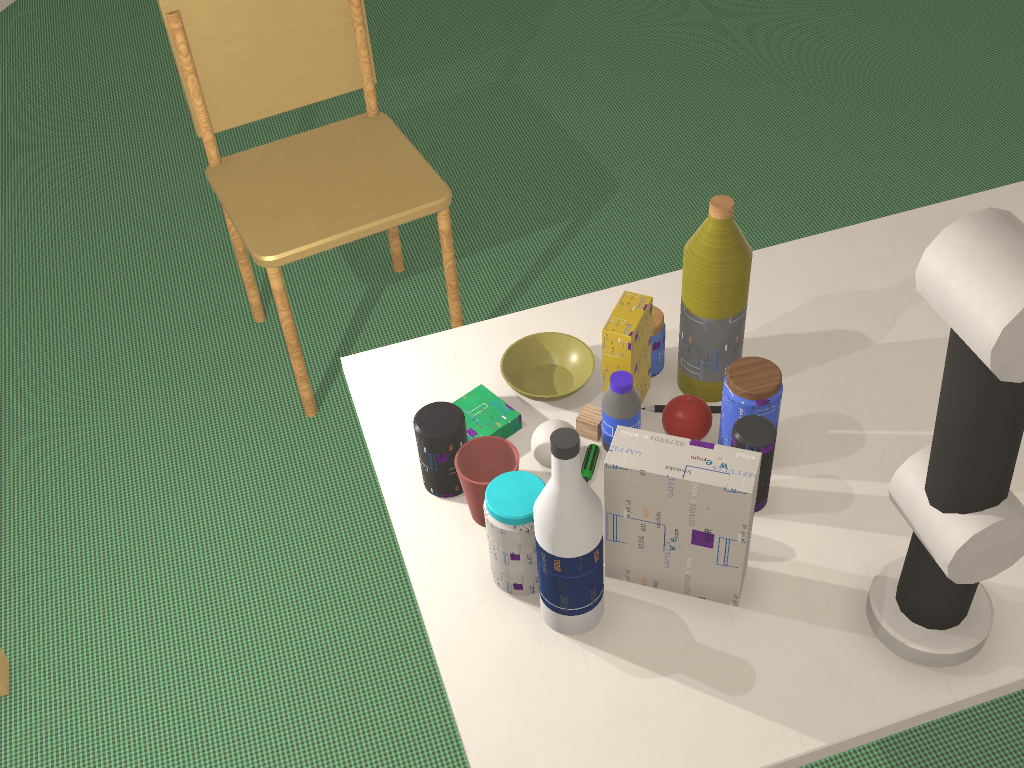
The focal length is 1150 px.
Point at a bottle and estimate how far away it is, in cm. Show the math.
Pixel: (569, 542)
Edges: (535, 531), (602, 530)
Size in pixels = sqrt((602 - 535)^2 + (531 - 530)^2) = 67 px
True size: about 7.3 cm
Depth = focal length * true size / size in pixels = 1150 * 7.3 / 67 = 125.3 cm
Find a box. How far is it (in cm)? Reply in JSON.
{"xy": [629, 341], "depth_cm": 147.9}
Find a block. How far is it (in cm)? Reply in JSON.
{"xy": [590, 423], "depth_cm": 155.7}
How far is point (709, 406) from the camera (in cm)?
159.7
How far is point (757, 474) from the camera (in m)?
1.254
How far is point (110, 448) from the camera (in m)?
2.589
